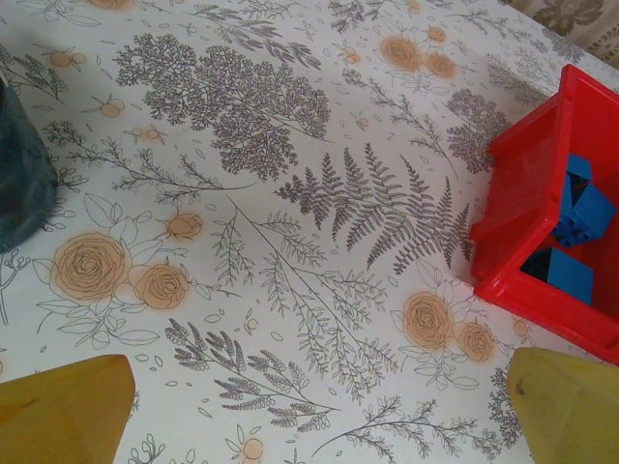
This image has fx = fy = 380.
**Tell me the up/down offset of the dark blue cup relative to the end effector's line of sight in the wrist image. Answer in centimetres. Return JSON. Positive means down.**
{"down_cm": -1.8}

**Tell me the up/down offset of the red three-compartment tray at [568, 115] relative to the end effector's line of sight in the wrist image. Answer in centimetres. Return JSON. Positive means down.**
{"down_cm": -3.3}

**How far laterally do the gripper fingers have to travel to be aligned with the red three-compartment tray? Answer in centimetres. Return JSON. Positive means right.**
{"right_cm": 17.3}

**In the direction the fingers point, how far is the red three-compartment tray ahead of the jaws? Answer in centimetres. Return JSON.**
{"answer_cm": 19.6}

